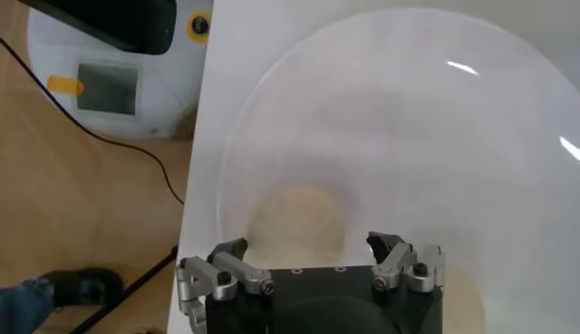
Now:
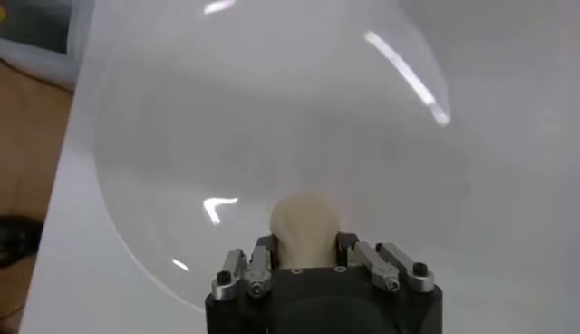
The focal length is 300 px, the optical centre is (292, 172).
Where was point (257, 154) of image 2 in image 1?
[377, 216]
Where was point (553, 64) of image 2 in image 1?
out of view
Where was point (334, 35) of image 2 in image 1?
[446, 81]
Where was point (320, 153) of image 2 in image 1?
[443, 208]
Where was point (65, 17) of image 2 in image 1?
[131, 82]
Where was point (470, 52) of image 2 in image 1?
out of view
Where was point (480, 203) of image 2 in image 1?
out of view
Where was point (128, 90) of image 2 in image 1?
[244, 167]
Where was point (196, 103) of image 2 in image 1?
[309, 170]
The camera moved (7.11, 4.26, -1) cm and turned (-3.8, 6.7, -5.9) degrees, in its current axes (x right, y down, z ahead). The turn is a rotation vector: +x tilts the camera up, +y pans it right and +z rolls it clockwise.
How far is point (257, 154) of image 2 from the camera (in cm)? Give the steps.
Same point in image 1: (377, 216)
Lens distortion: small
Corrected for the turn = (377, 216) rotated by (3.8, -6.7, 5.9) degrees = (336, 201)
Parallax in x = 336 − 257 = 79 px
Pixels from centre = 336 − 292 = 44 px
Depth = (focal length × move right − pixels from centre × move ahead) ÷ parallax = (300 × 7.11 − 44 × (-1)) ÷ 79 = (2133 − (-44)) ÷ 79 = 2177 ÷ 79 = 27.6 cm
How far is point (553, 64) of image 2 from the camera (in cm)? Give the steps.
Same point in image 1: out of view, so can't triangulate
Depth ≈ 31.1 cm
